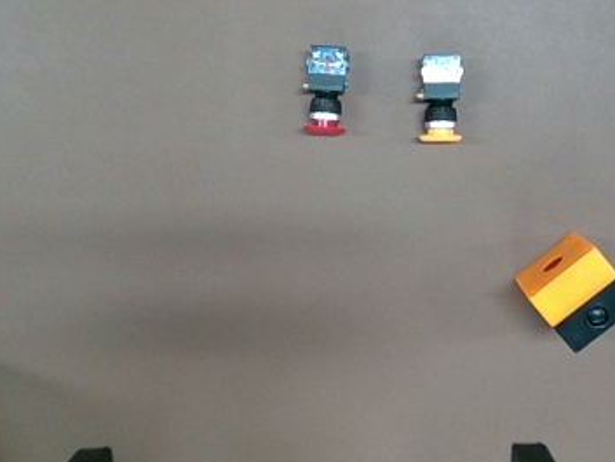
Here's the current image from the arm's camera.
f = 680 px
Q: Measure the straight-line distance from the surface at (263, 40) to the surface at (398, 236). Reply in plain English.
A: Straight-line distance, the surface at (263, 40) to the surface at (398, 236): 0.222 m.
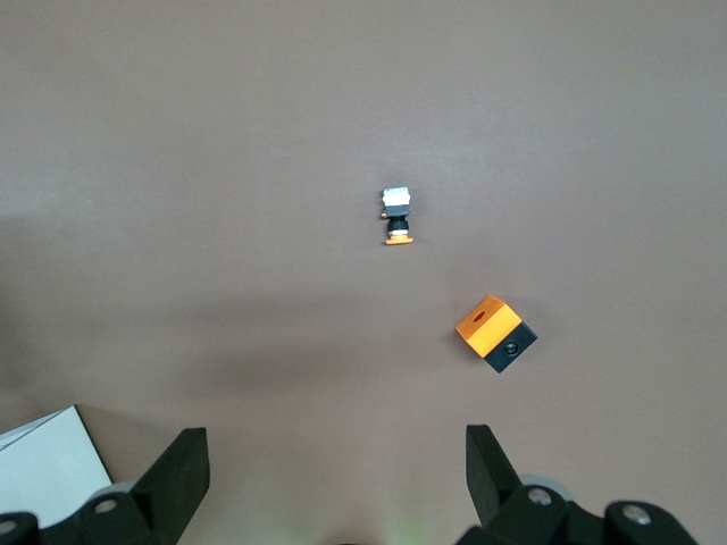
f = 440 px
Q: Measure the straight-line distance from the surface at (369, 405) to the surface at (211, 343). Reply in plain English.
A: Straight-line distance, the surface at (369, 405) to the surface at (211, 343): 0.254 m.
